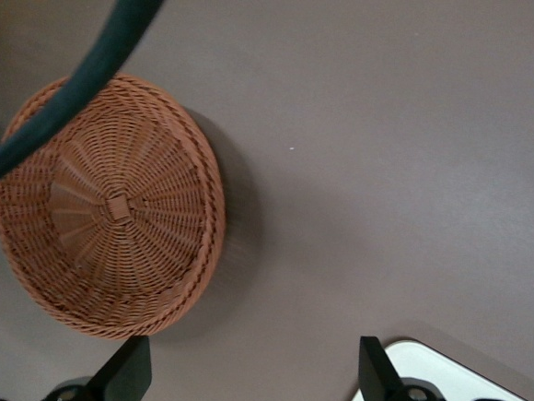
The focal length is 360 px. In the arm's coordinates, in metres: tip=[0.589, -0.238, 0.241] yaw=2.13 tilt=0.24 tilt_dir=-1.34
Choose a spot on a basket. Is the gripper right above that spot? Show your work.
Basket: pixel (106, 208)
Spot straight below the gripper: (320, 254)
Gap right in the picture ≈ -0.256 m
Gap up in the picture ≈ 0.052 m
Picture right, in the arm's axes = (cos(yaw), sin(yaw)) = (cos(2.13), sin(2.13)) = (-0.531, 0.848)
Picture up, in the arm's axes = (-sin(yaw), cos(yaw)) = (-0.848, -0.531)
Move = gap right × picture right + gap up × picture up = -0.256 × (-0.531, 0.848) + 0.052 × (-0.848, -0.531) = (0.092, -0.245) m
New position = tip + move = (0.589, -0.238) + (0.092, -0.245) = (0.681, -0.483) m
Length of the move = √(0.092² + (-0.245)²) = 0.262 m
Lined up (within 0.02 m)? 0.262 ≥ 0.02, so no
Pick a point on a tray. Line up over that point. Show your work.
Tray: pixel (446, 364)
Spot straight below the gripper: (320, 254)
Gap right in the picture ≈ 0.134 m
Gap up in the picture ≈ -0.116 m
Picture right, in the arm's axes = (cos(yaw), sin(yaw)) = (cos(2.13), sin(2.13)) = (-0.531, 0.848)
Picture up, in the arm's axes = (-sin(yaw), cos(yaw)) = (-0.848, -0.531)
Move = gap right × picture right + gap up × picture up = 0.134 × (-0.531, 0.848) + (-0.116) × (-0.848, -0.531) = (0.027, 0.175) m
New position = tip + move = (0.589, -0.238) + (0.027, 0.175) = (0.616, -0.063) m
Length of the move = √(0.027² + 0.175²) = 0.177 m
Already lined up (within 0.02 m)? 0.177 ≥ 0.02, so no
